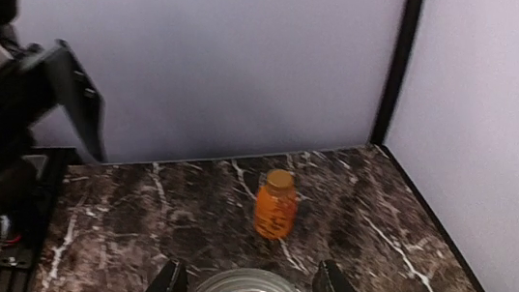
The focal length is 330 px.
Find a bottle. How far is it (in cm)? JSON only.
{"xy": [276, 198], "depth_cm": 47.2}
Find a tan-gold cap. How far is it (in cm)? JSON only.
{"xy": [279, 179], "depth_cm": 47.4}
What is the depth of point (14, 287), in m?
0.369
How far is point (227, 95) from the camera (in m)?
0.658
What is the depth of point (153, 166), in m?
0.643
